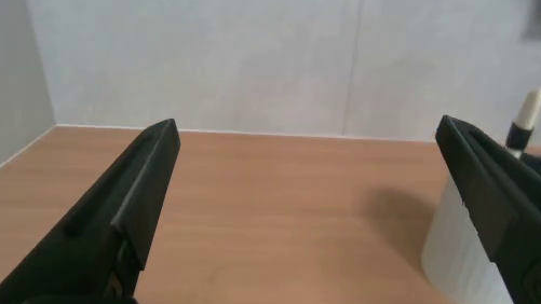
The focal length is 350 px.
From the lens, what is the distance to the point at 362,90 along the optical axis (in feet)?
3.00

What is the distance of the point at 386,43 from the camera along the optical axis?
2.787 feet

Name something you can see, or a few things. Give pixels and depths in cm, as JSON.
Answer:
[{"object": "holder", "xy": [462, 243], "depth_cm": 44.0}]

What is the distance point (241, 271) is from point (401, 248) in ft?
0.89

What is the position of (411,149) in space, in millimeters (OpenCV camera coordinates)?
(383, -8, 930)

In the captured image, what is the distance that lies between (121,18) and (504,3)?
3.010 feet

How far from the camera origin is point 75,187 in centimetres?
71.5

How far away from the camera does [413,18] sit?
820mm

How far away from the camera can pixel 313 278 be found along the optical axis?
0.52 meters

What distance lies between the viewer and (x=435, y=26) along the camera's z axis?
828mm

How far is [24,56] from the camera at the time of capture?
2.705 feet

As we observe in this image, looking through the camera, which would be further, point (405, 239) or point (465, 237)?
point (405, 239)

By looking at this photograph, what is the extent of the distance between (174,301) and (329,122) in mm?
634

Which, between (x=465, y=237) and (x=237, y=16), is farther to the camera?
(x=237, y=16)

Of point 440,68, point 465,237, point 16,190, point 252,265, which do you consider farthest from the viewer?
point 440,68

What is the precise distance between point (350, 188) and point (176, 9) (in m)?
0.57

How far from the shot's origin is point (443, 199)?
464mm

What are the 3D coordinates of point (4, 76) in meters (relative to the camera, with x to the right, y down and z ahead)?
(-0.579, -0.167, 0.773)
